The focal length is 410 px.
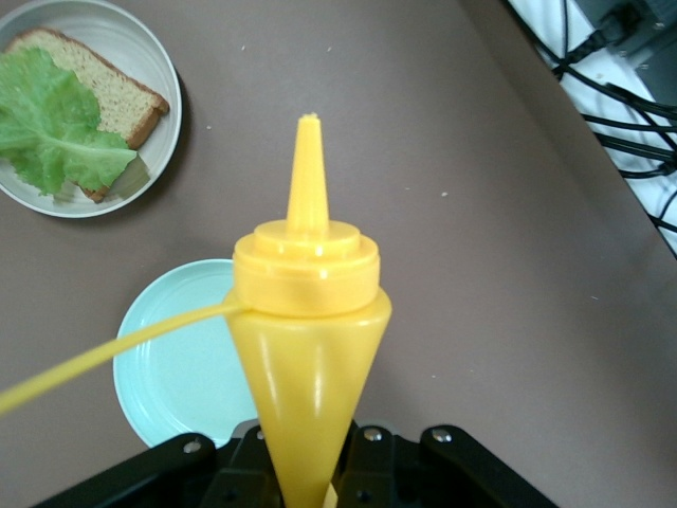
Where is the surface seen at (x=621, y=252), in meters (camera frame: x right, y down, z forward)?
(0.270, -0.003, 0.391)

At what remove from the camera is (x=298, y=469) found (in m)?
0.10

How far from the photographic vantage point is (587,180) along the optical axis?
0.39 metres

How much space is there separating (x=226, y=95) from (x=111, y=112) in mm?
106

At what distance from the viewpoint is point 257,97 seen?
0.40 m

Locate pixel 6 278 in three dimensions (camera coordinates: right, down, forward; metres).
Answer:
(-0.331, 0.023, 0.401)

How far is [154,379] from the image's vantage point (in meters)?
0.39

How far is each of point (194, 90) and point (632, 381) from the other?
0.51 m

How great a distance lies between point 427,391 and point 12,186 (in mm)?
437

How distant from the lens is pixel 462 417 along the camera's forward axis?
393mm

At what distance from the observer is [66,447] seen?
0.40m

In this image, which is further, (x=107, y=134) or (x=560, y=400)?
(x=560, y=400)

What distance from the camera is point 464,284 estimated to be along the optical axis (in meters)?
0.39

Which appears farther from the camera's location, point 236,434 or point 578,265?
point 578,265

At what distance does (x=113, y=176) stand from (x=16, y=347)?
0.695ft

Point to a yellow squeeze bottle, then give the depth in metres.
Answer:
(307, 360), 0.098 metres

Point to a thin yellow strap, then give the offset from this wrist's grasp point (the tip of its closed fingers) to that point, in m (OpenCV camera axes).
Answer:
[106,354], offset (-0.188, 0.023, 0.179)

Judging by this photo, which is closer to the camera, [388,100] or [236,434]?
[236,434]

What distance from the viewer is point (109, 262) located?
0.40 meters
